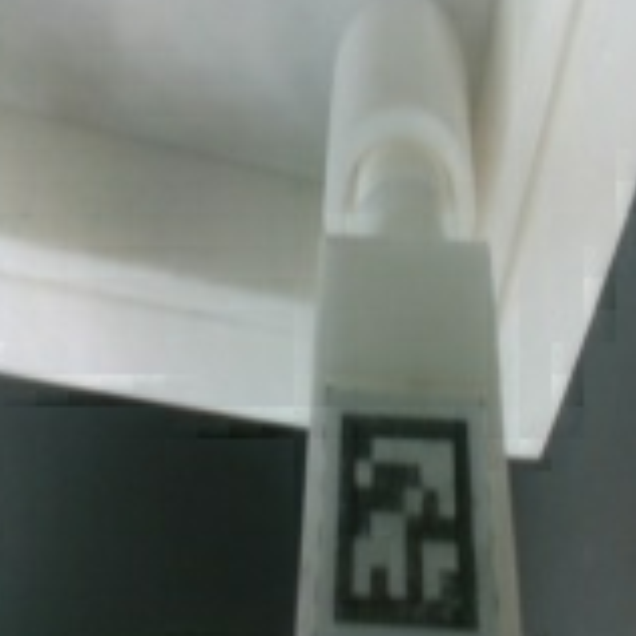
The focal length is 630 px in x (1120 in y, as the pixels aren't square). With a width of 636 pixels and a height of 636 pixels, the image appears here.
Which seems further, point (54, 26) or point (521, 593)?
point (521, 593)

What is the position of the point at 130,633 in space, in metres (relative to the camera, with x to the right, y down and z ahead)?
(-0.082, 0.078, 0.286)

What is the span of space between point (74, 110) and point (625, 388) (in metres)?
0.167

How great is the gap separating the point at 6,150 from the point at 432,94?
0.343 feet

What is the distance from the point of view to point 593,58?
11.6cm

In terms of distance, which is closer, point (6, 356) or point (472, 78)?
point (472, 78)

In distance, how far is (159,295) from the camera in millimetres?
154

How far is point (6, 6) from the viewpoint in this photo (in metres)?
0.153

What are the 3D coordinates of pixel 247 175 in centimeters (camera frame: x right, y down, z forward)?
(-1.8, -2.1, 16.4)

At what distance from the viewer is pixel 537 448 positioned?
16.7cm

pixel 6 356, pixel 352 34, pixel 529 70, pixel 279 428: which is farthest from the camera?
pixel 279 428

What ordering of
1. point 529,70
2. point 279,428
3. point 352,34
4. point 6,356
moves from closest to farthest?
point 529,70 → point 352,34 → point 6,356 → point 279,428

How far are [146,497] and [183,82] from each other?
113 mm

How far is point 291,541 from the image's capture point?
0.810 feet

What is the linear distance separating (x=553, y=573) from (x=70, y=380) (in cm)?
17.9

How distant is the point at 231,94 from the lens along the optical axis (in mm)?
157

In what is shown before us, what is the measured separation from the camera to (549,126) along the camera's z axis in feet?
0.403

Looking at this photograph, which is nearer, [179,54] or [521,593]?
[179,54]

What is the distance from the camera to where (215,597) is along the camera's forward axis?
0.268 metres

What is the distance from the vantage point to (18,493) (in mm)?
244

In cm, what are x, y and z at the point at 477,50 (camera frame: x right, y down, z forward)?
(3.7, -3.5, 14.5)

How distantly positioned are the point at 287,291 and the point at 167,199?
3.3cm

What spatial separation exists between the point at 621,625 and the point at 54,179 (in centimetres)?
23.2
